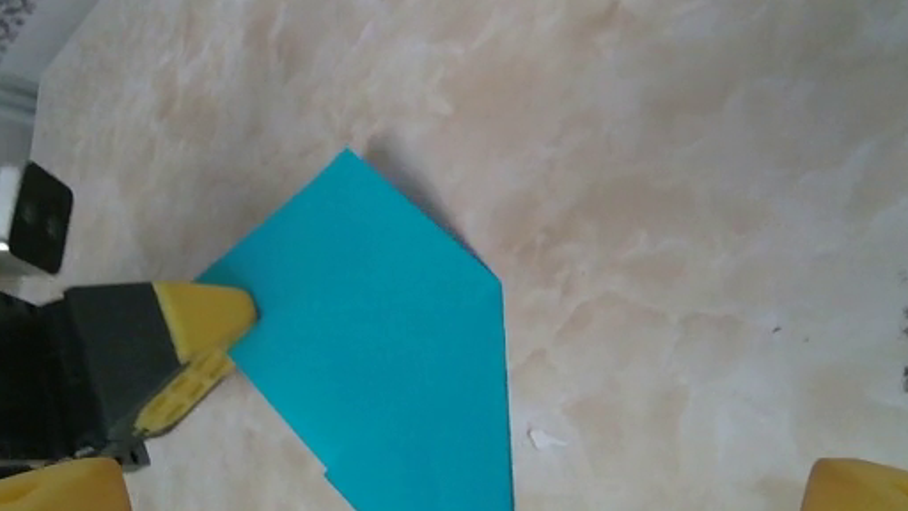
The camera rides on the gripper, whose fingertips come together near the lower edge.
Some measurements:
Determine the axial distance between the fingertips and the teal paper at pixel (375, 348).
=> ~158 mm
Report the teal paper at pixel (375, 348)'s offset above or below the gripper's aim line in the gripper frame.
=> down by 88 mm
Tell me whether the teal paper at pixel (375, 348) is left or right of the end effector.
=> left
